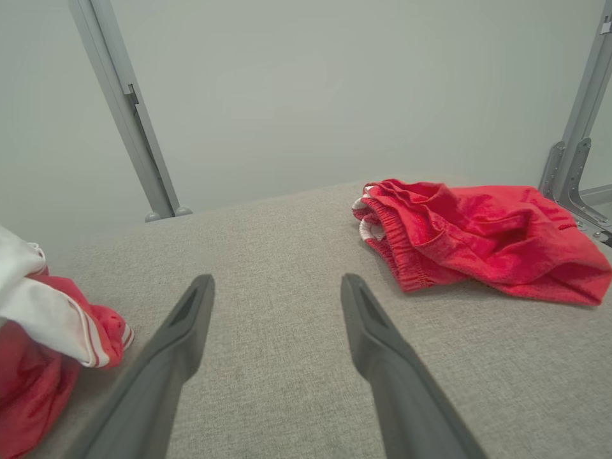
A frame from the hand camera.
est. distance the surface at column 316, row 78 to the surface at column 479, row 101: 0.38 m
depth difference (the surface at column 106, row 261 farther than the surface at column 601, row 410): 0.15 m
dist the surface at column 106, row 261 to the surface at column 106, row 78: 0.44 m
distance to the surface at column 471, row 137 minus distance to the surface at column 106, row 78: 0.23 m
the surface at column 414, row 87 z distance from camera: 0.71 m
